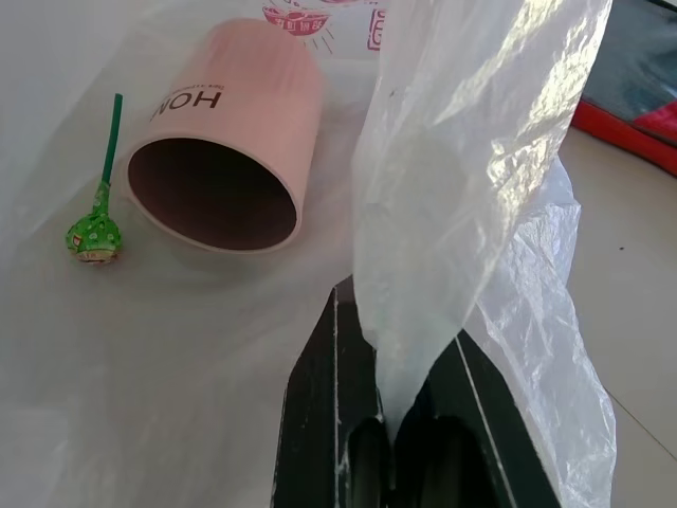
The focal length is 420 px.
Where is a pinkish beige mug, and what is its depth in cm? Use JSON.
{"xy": [248, 132], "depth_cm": 16.3}
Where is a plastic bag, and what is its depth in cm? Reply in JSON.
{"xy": [119, 407], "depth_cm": 17.3}
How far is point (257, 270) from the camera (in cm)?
21.2
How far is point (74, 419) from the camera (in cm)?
16.9
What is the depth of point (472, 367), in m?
0.063
